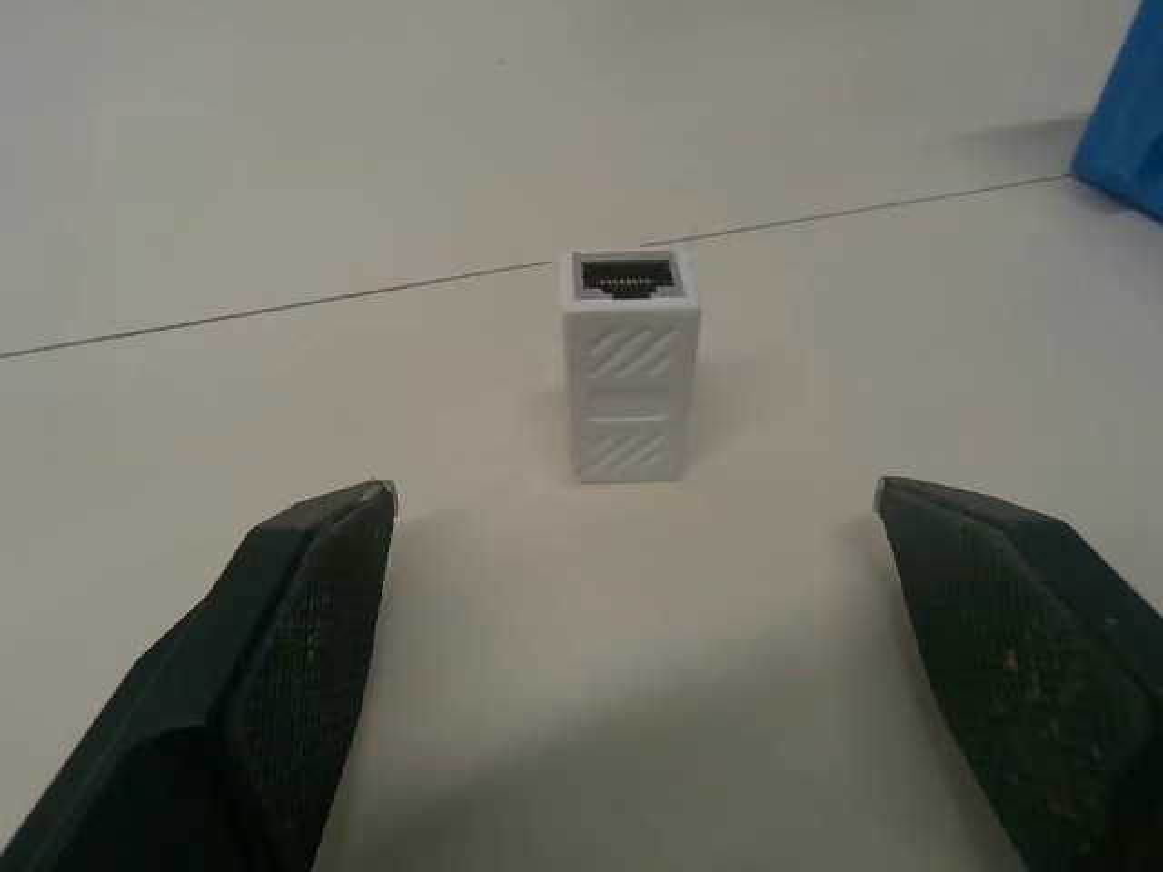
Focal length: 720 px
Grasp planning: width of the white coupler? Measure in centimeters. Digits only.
1.9
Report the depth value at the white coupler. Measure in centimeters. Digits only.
10.5
